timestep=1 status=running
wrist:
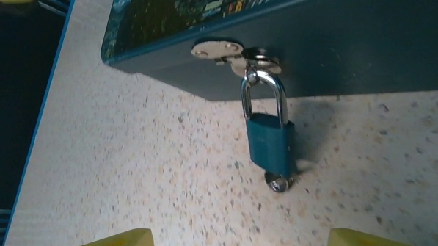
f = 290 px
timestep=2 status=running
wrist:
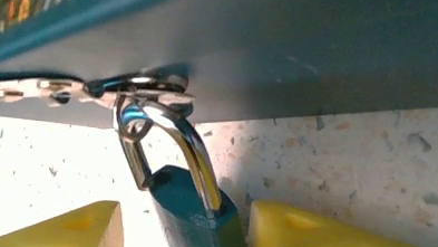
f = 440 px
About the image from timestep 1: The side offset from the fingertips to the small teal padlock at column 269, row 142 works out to 1.3 centimetres right.
